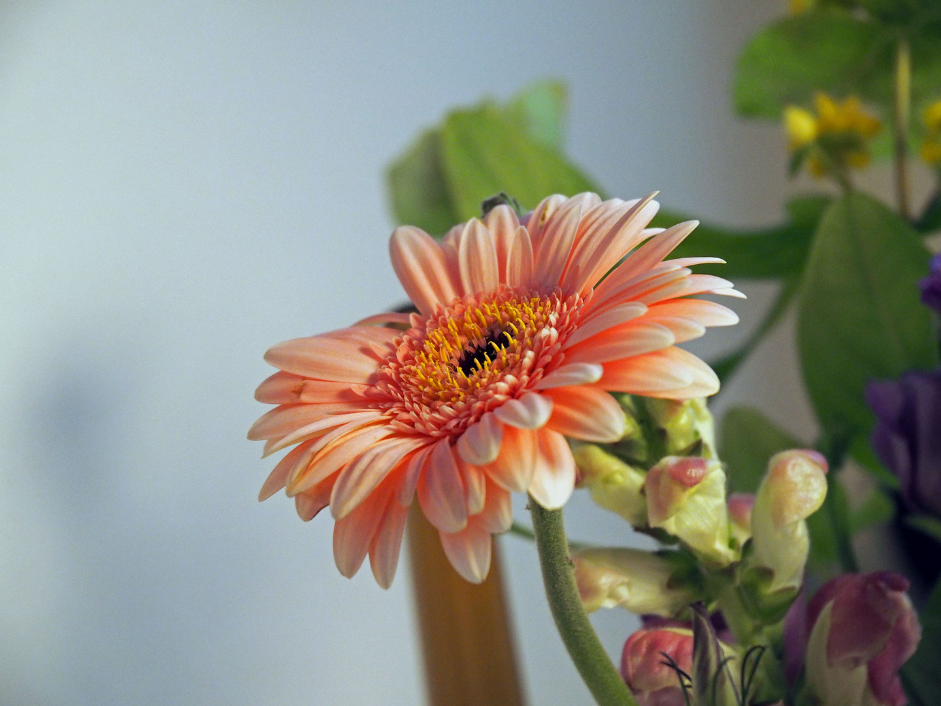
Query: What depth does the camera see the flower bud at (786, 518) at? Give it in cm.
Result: The camera sees the flower bud at (786, 518) at a depth of 20.3 cm.
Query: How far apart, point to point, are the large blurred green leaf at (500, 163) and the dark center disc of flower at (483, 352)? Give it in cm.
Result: The Euclidean distance from the large blurred green leaf at (500, 163) to the dark center disc of flower at (483, 352) measures 11.4 cm.
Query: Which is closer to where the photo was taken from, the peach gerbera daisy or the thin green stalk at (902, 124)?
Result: Of the peach gerbera daisy and the thin green stalk at (902, 124), the one in front from the camera's view is the peach gerbera daisy.
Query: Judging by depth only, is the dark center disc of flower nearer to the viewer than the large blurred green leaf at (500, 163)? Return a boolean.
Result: true
